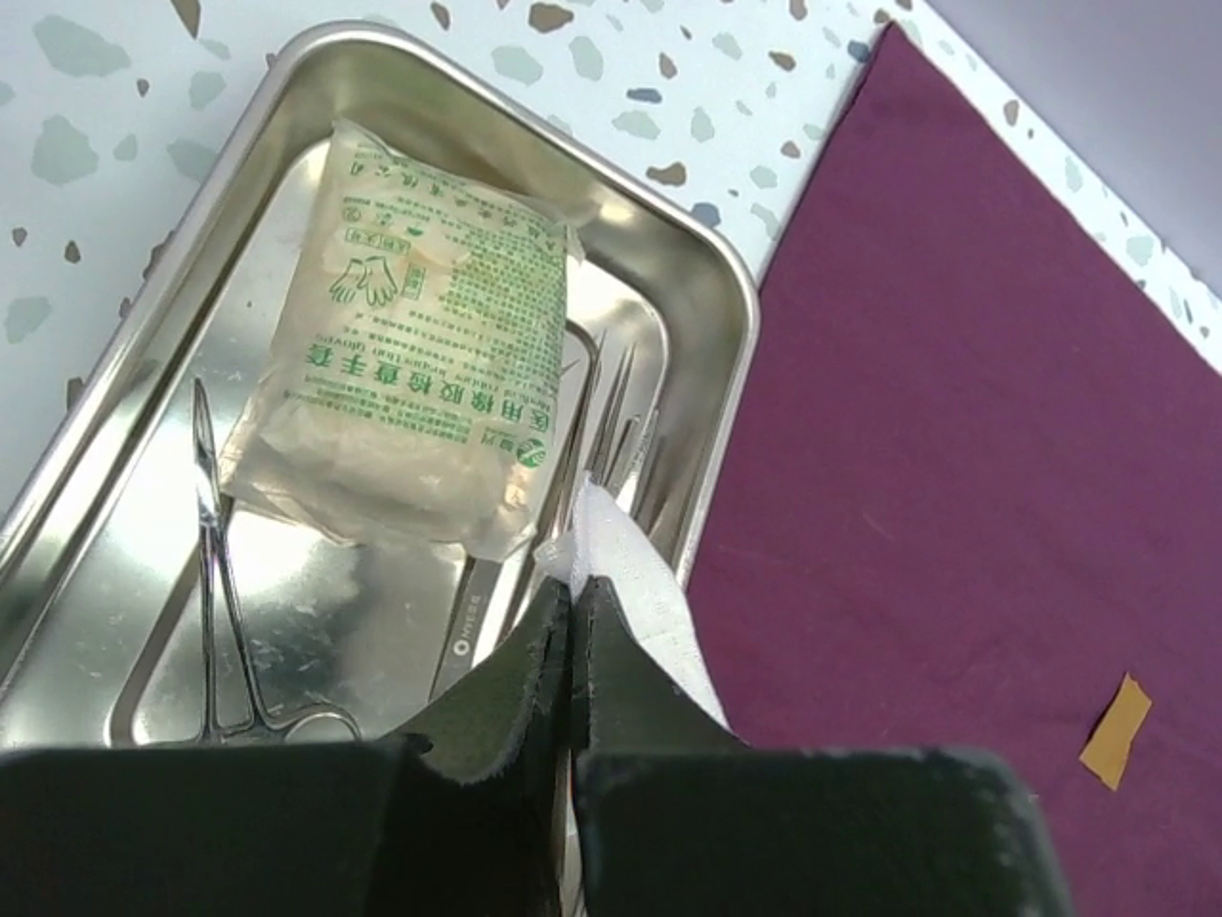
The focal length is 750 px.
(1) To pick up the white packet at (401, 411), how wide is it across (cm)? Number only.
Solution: 7.9
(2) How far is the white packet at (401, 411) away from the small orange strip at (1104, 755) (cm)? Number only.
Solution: 37.0
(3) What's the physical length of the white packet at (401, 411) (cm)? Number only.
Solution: 11.5
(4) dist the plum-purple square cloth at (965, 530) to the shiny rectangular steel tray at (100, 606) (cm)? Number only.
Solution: 32.9
